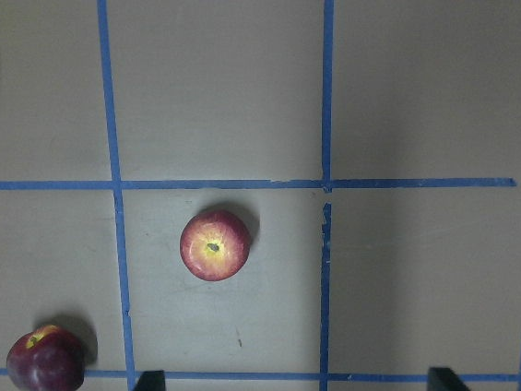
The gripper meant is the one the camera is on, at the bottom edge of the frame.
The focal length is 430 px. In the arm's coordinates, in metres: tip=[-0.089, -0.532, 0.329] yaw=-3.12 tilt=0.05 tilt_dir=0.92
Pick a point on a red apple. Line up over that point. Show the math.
Red apple: pixel (46, 363)
Going straight down, the gripper lands at: (283, 227)
Error right in the picture ≈ -0.262 m
Error up in the picture ≈ -0.138 m
Picture right, in the arm's axes = (cos(yaw), sin(yaw)) = (cos(-3.12), sin(-3.12)) = (-1.000, -0.022)
Picture up, in the arm's axes = (-sin(yaw), cos(yaw)) = (0.022, -1.000)
Move = error right × picture right + error up × picture up = -0.262 × (-1.000, -0.022) + (-0.138) × (0.022, -1.000) = (0.259, 0.144) m
Goal = tip + move = (-0.089, -0.532) + (0.259, 0.144) = (0.170, -0.388) m
Distance to move = √(0.259² + 0.144²) = 0.296 m
Already lined up (within 0.02 m)? 0.296 ≥ 0.02, so no
